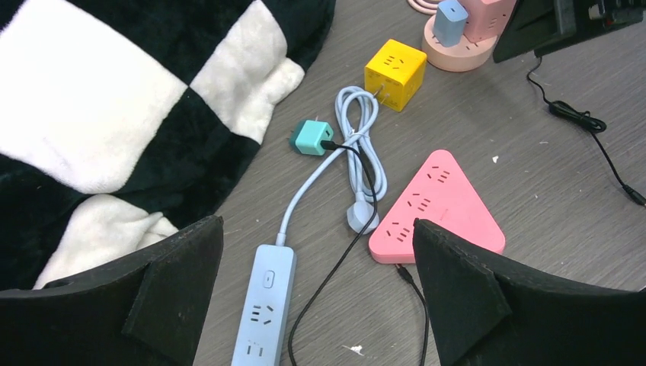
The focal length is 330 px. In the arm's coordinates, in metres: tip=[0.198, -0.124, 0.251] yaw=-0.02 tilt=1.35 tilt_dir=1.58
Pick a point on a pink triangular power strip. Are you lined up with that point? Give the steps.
Pink triangular power strip: pixel (440, 200)
Spot straight below the gripper: (349, 300)
Error right in the image ≈ 0.105 m
Error up in the image ≈ 0.096 m
Image right, in the arm's axes = (cos(yaw), sin(yaw)) = (cos(-0.02), sin(-0.02)) = (1.000, -0.020)
Image up, in the arm's axes = (-sin(yaw), cos(yaw)) = (0.020, 1.000)
Move = error right × image right + error up × image up = 0.105 × (1.000, -0.020) + 0.096 × (0.020, 1.000) = (0.107, 0.094) m
New position = tip + move = (0.198, -0.124) + (0.107, 0.094) = (0.305, -0.030) m
Length of the move = √(0.107² + 0.094²) = 0.142 m
Lined up (within 0.02 m)? 0.142 ≥ 0.02, so no
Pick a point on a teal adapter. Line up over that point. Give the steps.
Teal adapter: pixel (312, 133)
Spot straight below the gripper: (349, 300)
Error right in the image ≈ -0.037 m
Error up in the image ≈ 0.199 m
Image right, in the arm's axes = (cos(yaw), sin(yaw)) = (cos(-0.02), sin(-0.02)) = (1.000, -0.020)
Image up, in the arm's axes = (-sin(yaw), cos(yaw)) = (0.020, 1.000)
Move = error right × image right + error up × image up = -0.037 × (1.000, -0.020) + 0.199 × (0.020, 1.000) = (-0.033, 0.200) m
New position = tip + move = (0.198, -0.124) + (-0.033, 0.200) = (0.165, 0.076) m
Length of the move = √((-0.033)² + 0.200²) = 0.203 m
Lined up already (within 0.02 m)? 0.203 ≥ 0.02, so no
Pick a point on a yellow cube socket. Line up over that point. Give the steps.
Yellow cube socket: pixel (395, 68)
Spot straight below the gripper: (349, 300)
Error right in the image ≈ 0.074 m
Error up in the image ≈ 0.268 m
Image right, in the arm's axes = (cos(yaw), sin(yaw)) = (cos(-0.02), sin(-0.02)) = (1.000, -0.020)
Image up, in the arm's axes = (-sin(yaw), cos(yaw)) = (0.020, 1.000)
Move = error right × image right + error up × image up = 0.074 × (1.000, -0.020) + 0.268 × (0.020, 1.000) = (0.079, 0.267) m
New position = tip + move = (0.198, -0.124) + (0.079, 0.267) = (0.277, 0.143) m
Length of the move = √(0.079² + 0.267²) = 0.278 m
Lined up already (within 0.02 m)? 0.278 ≥ 0.02, so no
